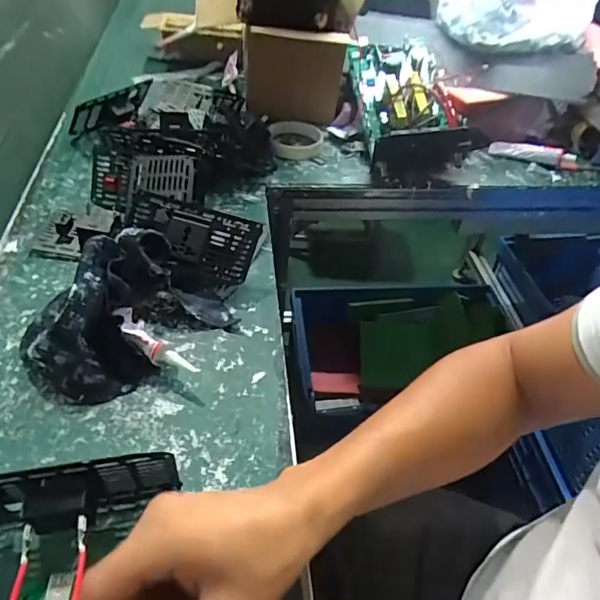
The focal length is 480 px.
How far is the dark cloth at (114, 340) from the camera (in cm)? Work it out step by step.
Opposite edges: (166, 238), (44, 393)
True size ≈ 17.3 cm
Apparent size = √((166 − 44)² + (393 − 238)²) = 197 px
Depth = focal length × true size / apparent size = 480 × 17.3 / 197 = 42.2 cm
